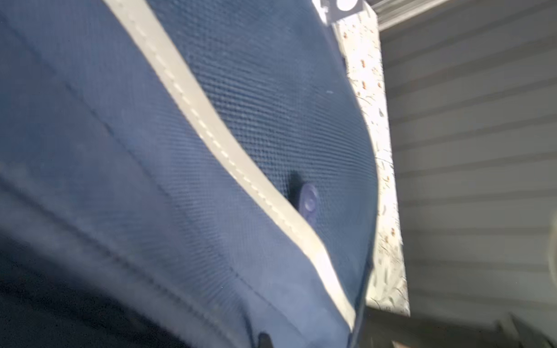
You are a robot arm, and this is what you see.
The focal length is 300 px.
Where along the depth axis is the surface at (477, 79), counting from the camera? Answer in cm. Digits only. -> 60.2
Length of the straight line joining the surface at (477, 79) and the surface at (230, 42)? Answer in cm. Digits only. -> 64.3
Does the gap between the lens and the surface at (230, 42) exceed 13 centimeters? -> no
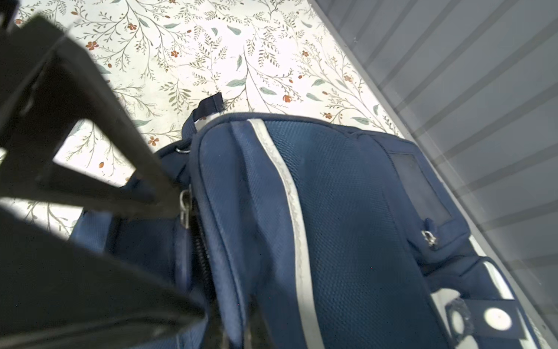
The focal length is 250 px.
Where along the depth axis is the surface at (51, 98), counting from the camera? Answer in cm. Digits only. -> 7.4
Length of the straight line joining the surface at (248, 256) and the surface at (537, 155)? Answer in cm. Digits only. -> 44.1
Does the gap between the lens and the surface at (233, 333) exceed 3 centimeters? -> yes
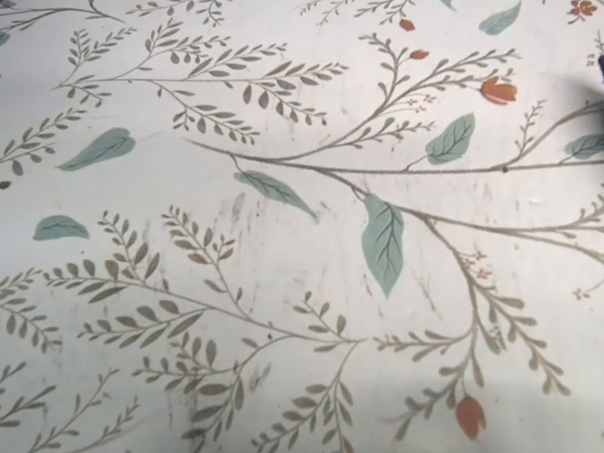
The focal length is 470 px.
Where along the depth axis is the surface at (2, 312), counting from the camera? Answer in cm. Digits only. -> 17.6
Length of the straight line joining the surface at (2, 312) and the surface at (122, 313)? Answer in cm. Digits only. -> 4.3
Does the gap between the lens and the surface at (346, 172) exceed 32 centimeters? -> no
